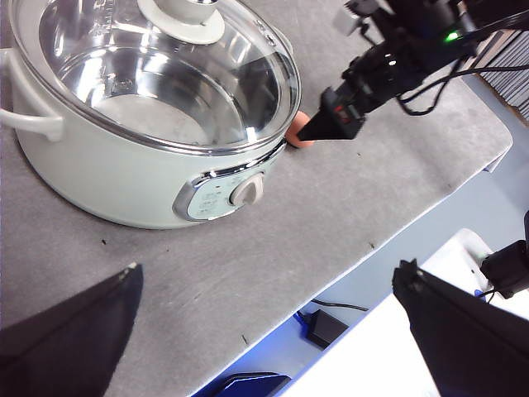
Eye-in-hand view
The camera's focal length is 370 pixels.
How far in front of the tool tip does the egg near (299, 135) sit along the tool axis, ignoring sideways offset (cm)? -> Approximately 38.4 centimeters.
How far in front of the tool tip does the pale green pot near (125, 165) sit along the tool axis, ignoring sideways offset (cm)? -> Approximately 14.7 centimeters.
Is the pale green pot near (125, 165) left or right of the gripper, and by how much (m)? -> Left by 0.105 meters.
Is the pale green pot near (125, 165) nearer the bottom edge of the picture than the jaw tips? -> No.
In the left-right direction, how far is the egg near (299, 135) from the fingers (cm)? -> Right by 3.9 centimeters.
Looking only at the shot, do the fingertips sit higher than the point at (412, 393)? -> Yes.
